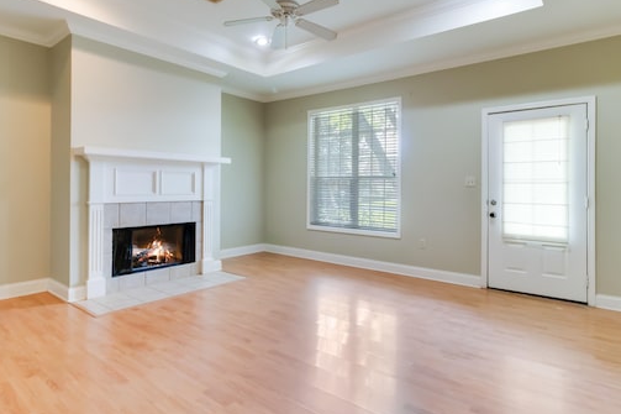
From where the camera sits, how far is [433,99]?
15.6 feet

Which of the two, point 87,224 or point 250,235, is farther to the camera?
point 250,235

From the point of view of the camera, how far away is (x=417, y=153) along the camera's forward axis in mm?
4896

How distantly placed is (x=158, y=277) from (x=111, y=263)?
61 cm

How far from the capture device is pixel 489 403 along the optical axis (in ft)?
6.88

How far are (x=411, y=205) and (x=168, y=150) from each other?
328 centimetres

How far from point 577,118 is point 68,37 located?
17.6ft

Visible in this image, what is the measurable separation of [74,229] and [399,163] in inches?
159

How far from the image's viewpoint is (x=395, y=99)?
5.05 metres

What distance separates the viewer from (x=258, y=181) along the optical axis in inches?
256

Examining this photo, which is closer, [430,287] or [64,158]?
[64,158]

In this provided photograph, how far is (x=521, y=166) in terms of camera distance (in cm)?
417

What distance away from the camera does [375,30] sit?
4121mm

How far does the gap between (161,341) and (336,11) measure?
3.61m

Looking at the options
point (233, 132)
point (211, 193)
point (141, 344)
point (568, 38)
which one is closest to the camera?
point (141, 344)

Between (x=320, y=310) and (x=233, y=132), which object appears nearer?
(x=320, y=310)

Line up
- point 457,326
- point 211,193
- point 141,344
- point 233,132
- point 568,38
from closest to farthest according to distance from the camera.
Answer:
point 141,344
point 457,326
point 568,38
point 211,193
point 233,132

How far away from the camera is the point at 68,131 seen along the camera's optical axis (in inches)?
142

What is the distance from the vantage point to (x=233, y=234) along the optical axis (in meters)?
6.12

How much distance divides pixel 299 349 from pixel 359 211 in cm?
311

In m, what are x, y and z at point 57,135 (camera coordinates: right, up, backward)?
(-2.78, 0.79, -3.80)

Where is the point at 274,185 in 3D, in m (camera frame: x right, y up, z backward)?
(-0.66, 0.39, -6.50)

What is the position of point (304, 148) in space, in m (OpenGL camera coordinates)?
(-0.11, 1.00, -6.08)
